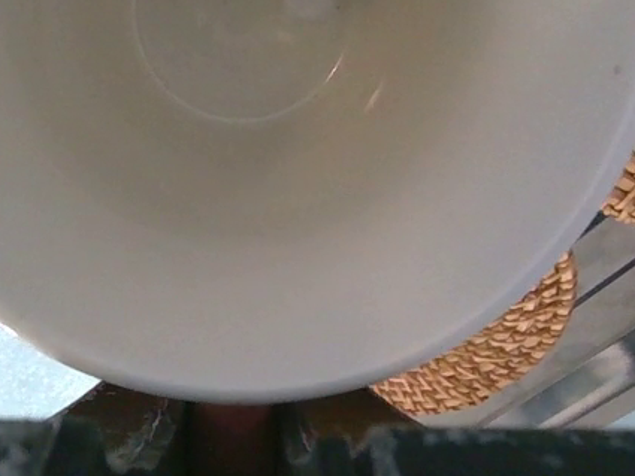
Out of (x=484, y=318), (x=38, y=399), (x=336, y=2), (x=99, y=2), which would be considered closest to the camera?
(x=484, y=318)

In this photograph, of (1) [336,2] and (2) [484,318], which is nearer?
(2) [484,318]

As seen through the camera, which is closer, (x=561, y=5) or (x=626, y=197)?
(x=561, y=5)

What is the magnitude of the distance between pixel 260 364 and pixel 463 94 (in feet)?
0.17

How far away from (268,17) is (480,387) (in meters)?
0.15

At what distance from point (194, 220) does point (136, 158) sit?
1.8 cm

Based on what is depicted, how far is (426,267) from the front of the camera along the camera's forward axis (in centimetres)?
9.2

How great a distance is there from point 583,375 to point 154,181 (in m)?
0.18

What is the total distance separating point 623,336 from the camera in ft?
0.76

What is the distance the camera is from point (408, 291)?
91mm

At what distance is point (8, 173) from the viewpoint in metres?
0.09

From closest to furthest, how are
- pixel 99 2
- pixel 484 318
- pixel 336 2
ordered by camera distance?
pixel 484 318 < pixel 99 2 < pixel 336 2

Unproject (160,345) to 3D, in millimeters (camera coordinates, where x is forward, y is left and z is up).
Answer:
(84, 21, -14)

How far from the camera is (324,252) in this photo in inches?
4.04

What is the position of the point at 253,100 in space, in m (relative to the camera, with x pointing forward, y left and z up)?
(0.148, 0.015, 0.032)

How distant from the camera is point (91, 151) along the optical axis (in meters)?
0.11

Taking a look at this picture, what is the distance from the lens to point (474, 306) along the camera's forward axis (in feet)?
0.27

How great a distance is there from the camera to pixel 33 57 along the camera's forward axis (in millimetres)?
100

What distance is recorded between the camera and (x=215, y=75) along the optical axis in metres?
0.15

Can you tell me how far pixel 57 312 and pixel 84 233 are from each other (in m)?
0.02

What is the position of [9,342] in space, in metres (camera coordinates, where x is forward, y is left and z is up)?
(0.242, 0.122, -0.042)

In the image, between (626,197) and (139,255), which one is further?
(626,197)
